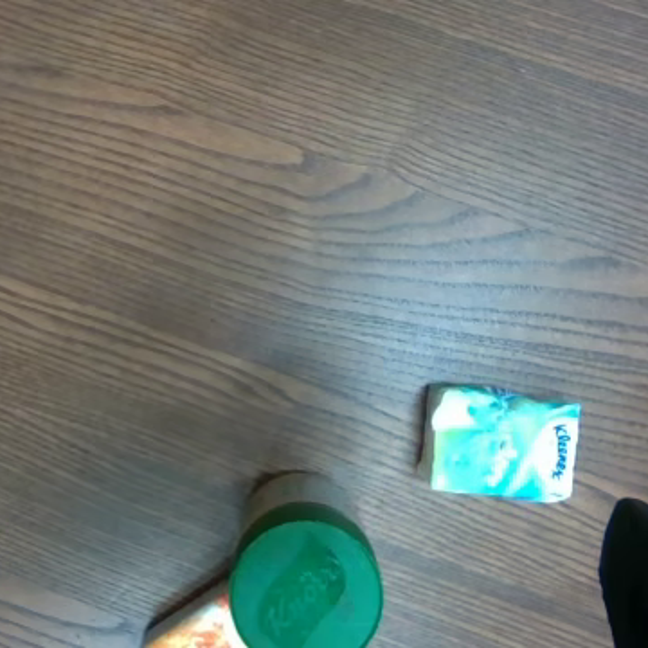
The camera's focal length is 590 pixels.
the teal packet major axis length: 0.075 meters
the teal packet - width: 0.053 meters
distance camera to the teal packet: 0.294 meters
